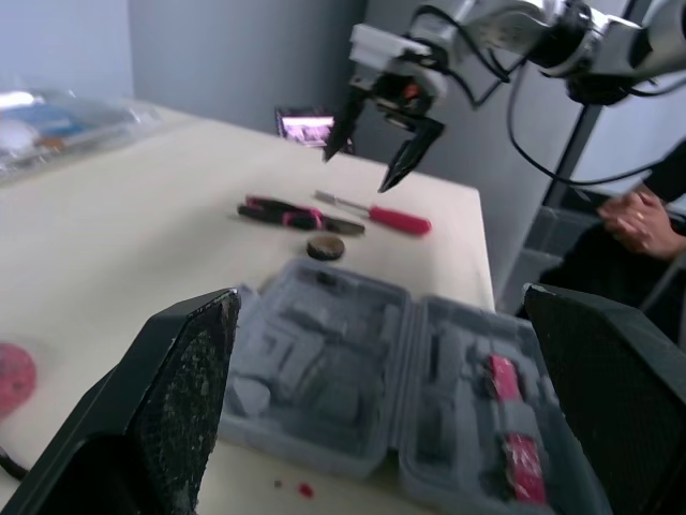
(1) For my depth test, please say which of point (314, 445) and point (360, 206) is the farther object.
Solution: Point (360, 206).
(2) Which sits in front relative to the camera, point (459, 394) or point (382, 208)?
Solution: Point (459, 394).
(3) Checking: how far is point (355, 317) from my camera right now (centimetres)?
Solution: Around 34.6 centimeters.
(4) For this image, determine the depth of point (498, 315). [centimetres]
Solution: Around 37.9 centimeters.
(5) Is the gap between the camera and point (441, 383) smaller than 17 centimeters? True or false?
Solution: False.
